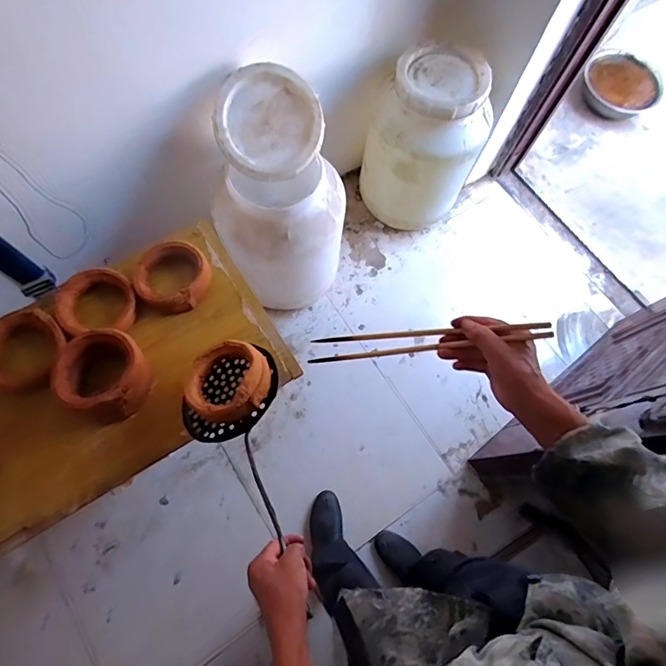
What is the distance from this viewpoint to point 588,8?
3.837 feet

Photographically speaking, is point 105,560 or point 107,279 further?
point 105,560

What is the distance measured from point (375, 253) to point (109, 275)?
101.5 centimetres

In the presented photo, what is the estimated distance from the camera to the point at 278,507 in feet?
4.788

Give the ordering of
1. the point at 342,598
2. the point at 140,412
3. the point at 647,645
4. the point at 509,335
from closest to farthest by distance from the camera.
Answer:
1. the point at 647,645
2. the point at 509,335
3. the point at 342,598
4. the point at 140,412

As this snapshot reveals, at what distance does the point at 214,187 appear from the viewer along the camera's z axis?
5.355 ft

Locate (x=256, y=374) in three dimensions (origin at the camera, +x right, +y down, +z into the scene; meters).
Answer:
(-0.148, 0.081, 0.834)

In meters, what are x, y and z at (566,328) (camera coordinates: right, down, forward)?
(0.875, -0.015, 1.614)

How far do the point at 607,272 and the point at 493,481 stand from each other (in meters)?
0.912

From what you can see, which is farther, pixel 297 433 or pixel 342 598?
pixel 297 433

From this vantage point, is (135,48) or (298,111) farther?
(135,48)

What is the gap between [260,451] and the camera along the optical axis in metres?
1.498

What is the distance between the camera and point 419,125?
4.378ft

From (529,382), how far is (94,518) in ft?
5.083

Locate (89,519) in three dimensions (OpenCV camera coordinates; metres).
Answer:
(-0.830, 0.637, 1.471)

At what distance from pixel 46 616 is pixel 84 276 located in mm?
1209

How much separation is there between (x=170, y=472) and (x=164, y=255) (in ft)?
2.678

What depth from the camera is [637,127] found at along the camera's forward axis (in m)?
1.773

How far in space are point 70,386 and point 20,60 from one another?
110.2 cm

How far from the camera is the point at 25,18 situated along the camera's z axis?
1266 millimetres

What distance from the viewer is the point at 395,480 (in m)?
1.502

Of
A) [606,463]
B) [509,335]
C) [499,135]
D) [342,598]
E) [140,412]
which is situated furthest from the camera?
[499,135]

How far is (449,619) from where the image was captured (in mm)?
585
